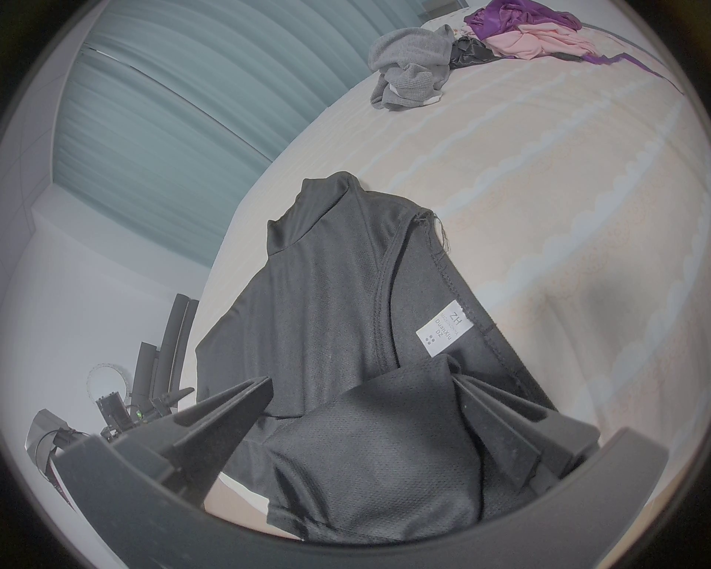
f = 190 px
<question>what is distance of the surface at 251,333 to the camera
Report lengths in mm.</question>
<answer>252</answer>
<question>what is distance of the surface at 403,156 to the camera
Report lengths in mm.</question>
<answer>198</answer>
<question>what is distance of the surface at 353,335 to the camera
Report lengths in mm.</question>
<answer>144</answer>
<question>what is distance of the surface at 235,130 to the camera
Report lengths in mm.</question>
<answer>1036</answer>
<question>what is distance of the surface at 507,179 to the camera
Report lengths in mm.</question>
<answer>112</answer>
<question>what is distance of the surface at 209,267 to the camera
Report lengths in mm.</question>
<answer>2214</answer>
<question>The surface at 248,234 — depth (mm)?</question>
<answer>531</answer>
